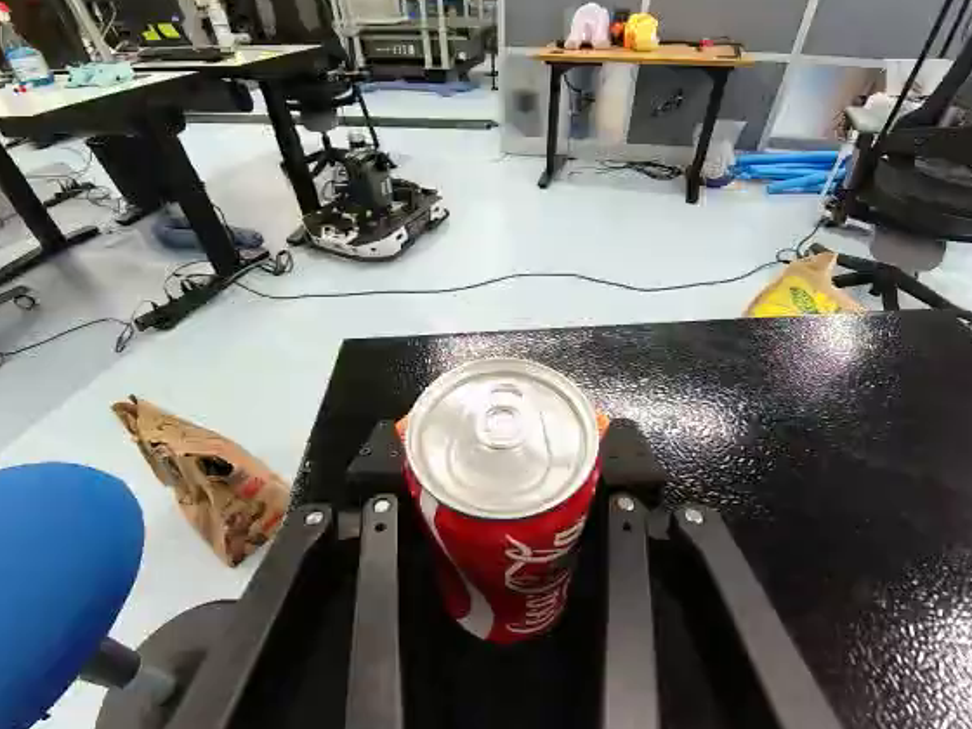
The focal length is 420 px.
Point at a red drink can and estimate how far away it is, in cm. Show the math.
Location: (502, 438)
Endpoints: (417, 501), (591, 501)
Size in the image = 591 - 417 = 174 px
True size ≈ 5.0 cm
Depth = focal length · true size / size in the image = 420 · 5.0 / 174 = 12.1 cm
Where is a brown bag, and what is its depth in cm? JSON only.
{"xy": [231, 499], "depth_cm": 82.6}
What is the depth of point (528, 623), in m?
0.15
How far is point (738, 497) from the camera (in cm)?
21.0
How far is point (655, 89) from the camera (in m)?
2.51
